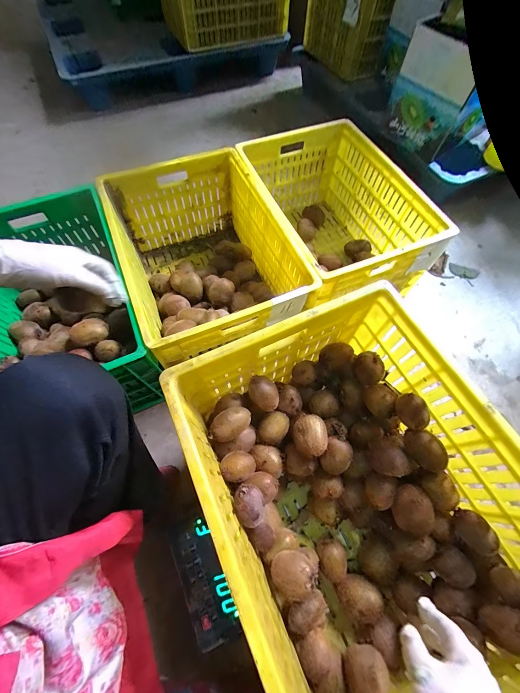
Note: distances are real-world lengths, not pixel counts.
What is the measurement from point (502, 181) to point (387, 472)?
123.7cm

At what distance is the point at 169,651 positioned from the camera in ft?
1.679

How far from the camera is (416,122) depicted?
35.62 inches

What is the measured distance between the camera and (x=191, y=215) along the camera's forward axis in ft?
2.780

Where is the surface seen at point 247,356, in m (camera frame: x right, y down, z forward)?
(-0.017, 0.014, 0.400)

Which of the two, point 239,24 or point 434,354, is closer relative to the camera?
point 434,354

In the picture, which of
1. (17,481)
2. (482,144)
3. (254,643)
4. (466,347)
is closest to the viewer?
(254,643)

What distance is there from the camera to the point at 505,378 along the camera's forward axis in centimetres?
75.9

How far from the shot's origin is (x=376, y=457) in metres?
0.433

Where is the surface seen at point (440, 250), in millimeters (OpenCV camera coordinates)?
(423, -225, 664)

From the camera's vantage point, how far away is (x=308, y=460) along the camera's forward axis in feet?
1.460

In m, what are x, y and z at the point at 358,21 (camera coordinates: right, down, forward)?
(0.377, -1.238, 1.076)

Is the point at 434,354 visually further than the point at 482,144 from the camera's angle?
No

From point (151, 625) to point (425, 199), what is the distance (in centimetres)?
106.6

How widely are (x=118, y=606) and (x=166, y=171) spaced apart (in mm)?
855

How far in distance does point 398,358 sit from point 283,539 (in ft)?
1.106

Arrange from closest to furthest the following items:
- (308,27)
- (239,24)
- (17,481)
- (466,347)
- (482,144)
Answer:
(17,481)
(466,347)
(482,144)
(308,27)
(239,24)

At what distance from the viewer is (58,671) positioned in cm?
32.4

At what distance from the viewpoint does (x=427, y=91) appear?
838 mm

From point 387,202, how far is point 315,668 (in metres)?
0.966

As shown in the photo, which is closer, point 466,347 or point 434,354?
point 434,354

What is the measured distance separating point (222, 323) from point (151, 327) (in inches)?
6.65

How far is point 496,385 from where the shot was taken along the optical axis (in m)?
0.750
